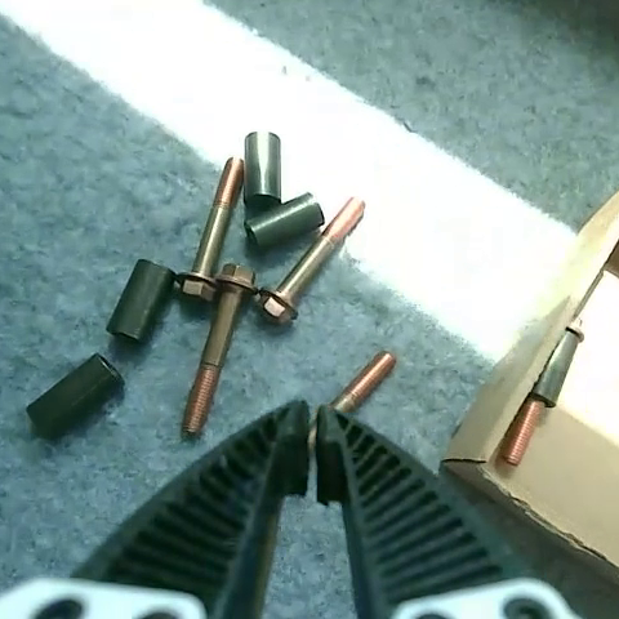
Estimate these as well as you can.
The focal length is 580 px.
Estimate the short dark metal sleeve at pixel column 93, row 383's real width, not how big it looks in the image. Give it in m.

0.018

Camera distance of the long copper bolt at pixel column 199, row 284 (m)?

0.249

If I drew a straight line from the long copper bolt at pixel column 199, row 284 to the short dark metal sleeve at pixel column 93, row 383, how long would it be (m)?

0.057

